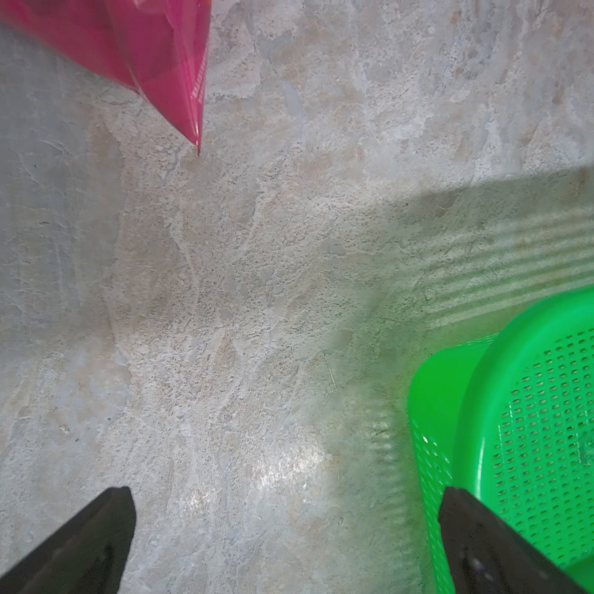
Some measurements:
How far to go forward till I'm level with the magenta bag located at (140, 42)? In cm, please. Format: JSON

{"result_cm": 7.6}

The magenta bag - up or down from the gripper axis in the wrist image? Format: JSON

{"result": "up"}

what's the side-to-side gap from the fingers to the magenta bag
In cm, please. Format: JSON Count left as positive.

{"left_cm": 5.0}

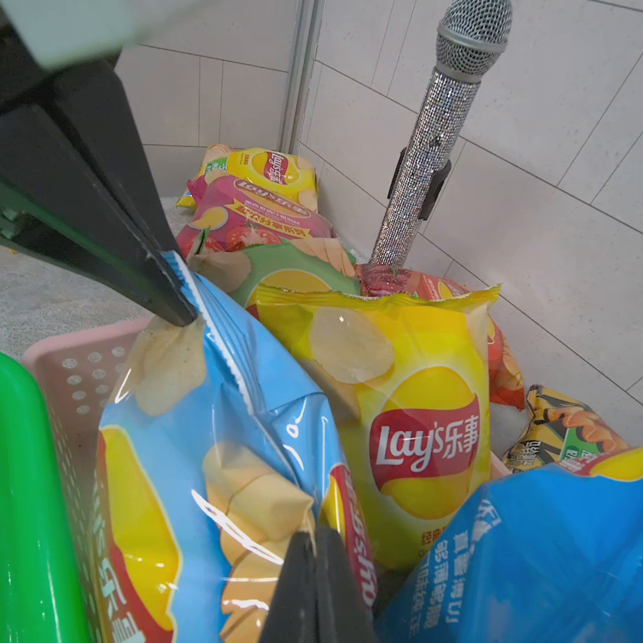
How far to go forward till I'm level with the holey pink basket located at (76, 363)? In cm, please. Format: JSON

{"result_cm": 15.2}

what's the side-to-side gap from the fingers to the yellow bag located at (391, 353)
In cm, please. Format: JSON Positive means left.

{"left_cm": -3.6}

